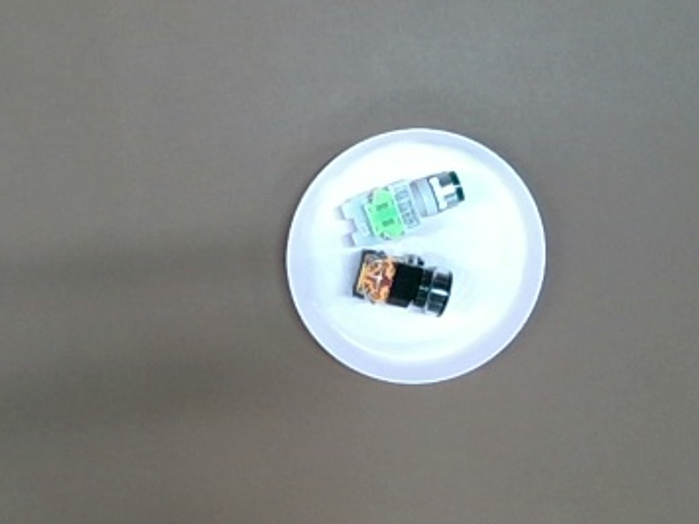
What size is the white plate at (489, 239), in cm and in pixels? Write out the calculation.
Physical size ~ 18.5 cm
Opposite edges: (324, 348), (506, 165)
Apparent size = sqrt((506 - 324)**2 + (348 - 165)**2) = 258 px
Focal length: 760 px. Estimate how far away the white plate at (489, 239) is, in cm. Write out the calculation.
Depth = focal length * physical size / apparent size = 760 * 18.5 / 258 = 54.5 cm
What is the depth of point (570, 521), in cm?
59.0
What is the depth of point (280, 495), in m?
0.59
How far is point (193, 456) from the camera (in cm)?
59.2
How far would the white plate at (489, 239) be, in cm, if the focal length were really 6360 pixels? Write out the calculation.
Depth = focal length * physical size / apparent size = 6360 * 18.5 / 258 = 456.0 cm
